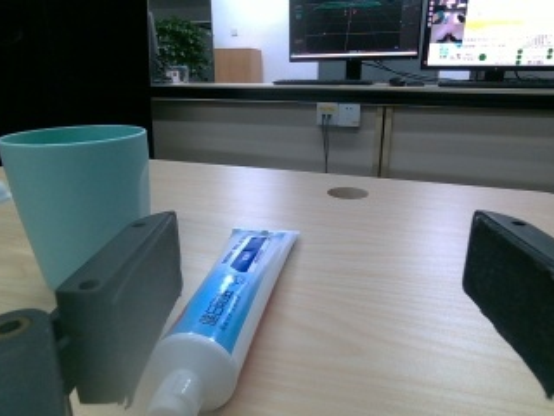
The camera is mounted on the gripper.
Estimate the distance between the camera and the spot at pixel 452,172. In metres, please. Leave out the unit.
Answer:
1.401
Estimate the distance between the camera and the spot at pixel 435,344. In metres, please. Leave out the unit.
Answer:
0.199
Estimate the distance between the camera and the spot at pixel 21,30. In metres, please. Leave out the unit.
Answer:
1.080
Estimate the distance between the camera and the spot at pixel 348,207. In metres, please. Leave out the unit.
Answer:
0.408
